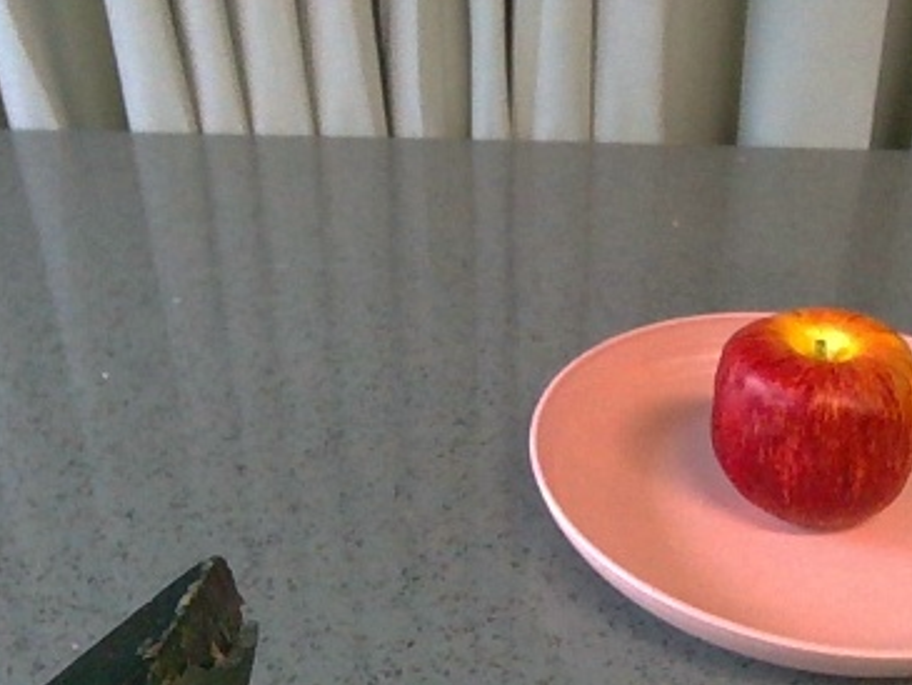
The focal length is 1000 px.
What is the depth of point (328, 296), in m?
0.50
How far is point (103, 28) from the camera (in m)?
0.70
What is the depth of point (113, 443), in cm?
38.5
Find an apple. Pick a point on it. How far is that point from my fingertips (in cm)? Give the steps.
Where the fingertips would meet: pixel (638, 572), depth ≈ 10.2 cm
Apple: pixel (820, 416), depth ≈ 30.1 cm
Forward = object depth - fingertip depth = 30.1 - 10.2 = 19.9 cm
Right of the fingertips ≈ 7.2 cm
Down from the fingertips ≈ -0.5 cm
Total distance = √(forward² + right² + down²) = √(19.9² + 7.2² + (-0.5)²) = 21.2 cm
